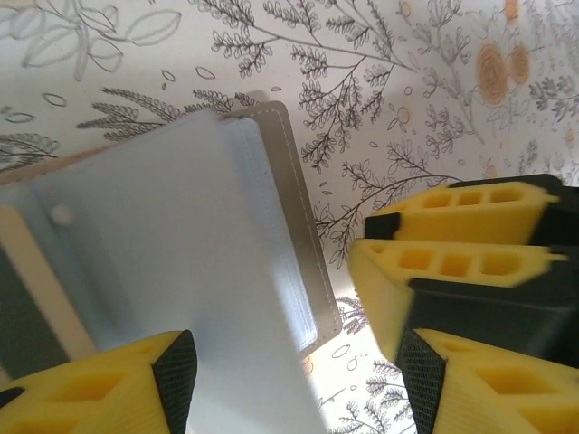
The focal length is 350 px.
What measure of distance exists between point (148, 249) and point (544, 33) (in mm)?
327

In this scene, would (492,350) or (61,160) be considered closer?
(492,350)

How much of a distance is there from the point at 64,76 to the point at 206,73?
4.4 centimetres

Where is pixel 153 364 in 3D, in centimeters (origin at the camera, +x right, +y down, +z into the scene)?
(-2.8, 3.0, 7.1)

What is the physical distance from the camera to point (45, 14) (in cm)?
9.8

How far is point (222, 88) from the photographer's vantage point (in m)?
0.128

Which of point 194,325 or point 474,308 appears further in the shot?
point 194,325

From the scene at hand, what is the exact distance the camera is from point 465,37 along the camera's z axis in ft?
0.696

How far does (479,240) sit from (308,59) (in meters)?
0.100

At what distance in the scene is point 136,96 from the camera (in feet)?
0.368

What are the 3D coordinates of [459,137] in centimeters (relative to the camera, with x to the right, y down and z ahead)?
(10.1, -4.8, 21.2)

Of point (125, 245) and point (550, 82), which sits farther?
point (550, 82)

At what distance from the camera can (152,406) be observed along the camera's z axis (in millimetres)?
69

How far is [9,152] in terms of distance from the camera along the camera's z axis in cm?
9.5

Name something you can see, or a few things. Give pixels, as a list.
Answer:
- opened holder [181, 253]

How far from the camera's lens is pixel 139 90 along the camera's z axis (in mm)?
113

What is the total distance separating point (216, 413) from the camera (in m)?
0.118

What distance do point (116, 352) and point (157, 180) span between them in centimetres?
4.7
